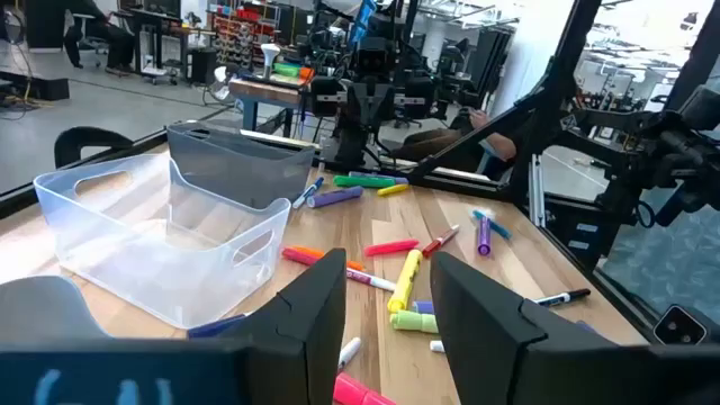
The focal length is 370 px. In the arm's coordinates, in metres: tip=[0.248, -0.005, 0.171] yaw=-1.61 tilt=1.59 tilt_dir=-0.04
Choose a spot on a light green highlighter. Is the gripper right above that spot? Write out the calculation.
Light green highlighter: pixel (408, 321)
Spot straight below the gripper: below the picture
Gap right in the picture ≈ 0.062 m
Gap up in the picture ≈ 0.194 m
Picture right, in the arm's axes = (cos(yaw), sin(yaw)) = (cos(-1.61), sin(-1.61)) = (-0.039, -0.999)
Picture up, in the arm's axes = (-sin(yaw), cos(yaw)) = (0.999, -0.039)
Move = gap right × picture right + gap up × picture up = 0.062 × (-0.039, -0.999) + 0.194 × (0.999, -0.039) = (0.191, -0.070) m
Goal = tip + move = (0.248, -0.005) + (0.191, -0.070) = (0.439, -0.075) m
Distance to move = √(0.191² + (-0.070)²) = 0.203 m
Lined up (within 0.02 m)? 0.203 ≥ 0.02, so no
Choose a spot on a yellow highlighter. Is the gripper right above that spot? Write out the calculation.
Yellow highlighter: pixel (398, 299)
Spot straight below the gripper: below the picture
Gap right in the picture ≈ 0.054 m
Gap up in the picture ≈ 0.222 m
Picture right, in the arm's axes = (cos(yaw), sin(yaw)) = (cos(-1.61), sin(-1.61)) = (-0.039, -0.999)
Picture up, in the arm's axes = (-sin(yaw), cos(yaw)) = (0.999, -0.039)
Move = gap right × picture right + gap up × picture up = 0.054 × (-0.039, -0.999) + 0.222 × (0.999, -0.039) = (0.220, -0.063) m
Goal = tip + move = (0.248, -0.005) + (0.220, -0.063) = (0.468, -0.068) m
Distance to move = √(0.220² + (-0.063)²) = 0.229 m
Lined up (within 0.02 m)? 0.229 ≥ 0.02, so no
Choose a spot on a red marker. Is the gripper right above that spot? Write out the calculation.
Red marker: pixel (439, 242)
Spot straight below the gripper: below the picture
Gap right in the picture ≈ 0.127 m
Gap up in the picture ≈ 0.379 m
Picture right, in the arm's axes = (cos(yaw), sin(yaw)) = (cos(-1.61), sin(-1.61)) = (-0.039, -0.999)
Picture up, in the arm's axes = (-sin(yaw), cos(yaw)) = (0.999, -0.039)
Move = gap right × picture right + gap up × picture up = 0.127 × (-0.039, -0.999) + 0.379 × (0.999, -0.039) = (0.374, -0.142) m
Goal = tip + move = (0.248, -0.005) + (0.374, -0.142) = (0.622, -0.147) m
Distance to move = √(0.374² + (-0.142)²) = 0.400 m
Lined up (within 0.02 m)? 0.400 ≥ 0.02, so no
